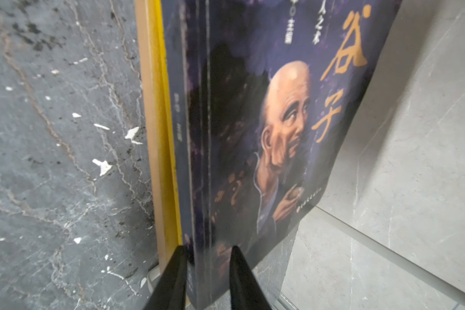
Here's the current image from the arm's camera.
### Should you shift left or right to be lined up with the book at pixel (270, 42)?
Right, I think.

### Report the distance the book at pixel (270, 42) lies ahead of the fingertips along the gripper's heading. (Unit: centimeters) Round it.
About 2 centimeters.

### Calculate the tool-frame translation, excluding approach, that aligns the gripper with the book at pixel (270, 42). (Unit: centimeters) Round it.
You'd move 2 centimeters to the right and 9 centimeters up.

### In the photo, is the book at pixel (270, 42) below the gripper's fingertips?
No.

